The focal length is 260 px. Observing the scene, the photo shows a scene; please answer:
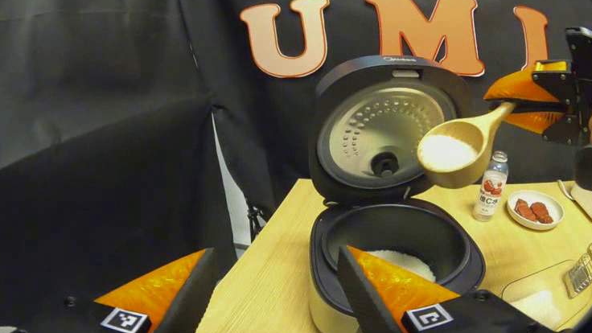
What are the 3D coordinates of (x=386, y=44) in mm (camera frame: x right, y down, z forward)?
(277, -398, 645)

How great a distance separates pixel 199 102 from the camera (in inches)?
35.32

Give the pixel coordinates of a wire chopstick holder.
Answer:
[588,256]

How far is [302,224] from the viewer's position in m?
0.648

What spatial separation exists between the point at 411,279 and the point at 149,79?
0.850 m

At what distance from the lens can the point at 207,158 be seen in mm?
997

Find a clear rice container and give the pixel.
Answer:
[538,304]

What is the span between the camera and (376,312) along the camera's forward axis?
0.086 meters

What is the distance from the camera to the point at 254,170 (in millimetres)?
1108

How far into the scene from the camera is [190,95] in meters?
0.852

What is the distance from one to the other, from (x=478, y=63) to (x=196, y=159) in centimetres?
104.8

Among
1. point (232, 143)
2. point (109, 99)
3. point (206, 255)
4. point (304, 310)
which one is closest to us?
point (206, 255)

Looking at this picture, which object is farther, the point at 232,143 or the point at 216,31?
the point at 232,143

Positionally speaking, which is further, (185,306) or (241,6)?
(241,6)

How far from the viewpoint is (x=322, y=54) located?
73.9 cm

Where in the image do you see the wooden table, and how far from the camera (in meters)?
[261, 329], 0.336 meters

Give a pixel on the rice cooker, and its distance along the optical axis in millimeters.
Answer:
[398,256], 415 millimeters

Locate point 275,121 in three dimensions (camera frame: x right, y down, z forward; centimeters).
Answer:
(-7.7, -19.6, 95.7)

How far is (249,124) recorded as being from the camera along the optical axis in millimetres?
1024

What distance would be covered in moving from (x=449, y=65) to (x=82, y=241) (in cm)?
116.5

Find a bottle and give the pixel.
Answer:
[491, 186]

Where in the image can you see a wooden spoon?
(451,152)

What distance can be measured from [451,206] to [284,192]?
730mm
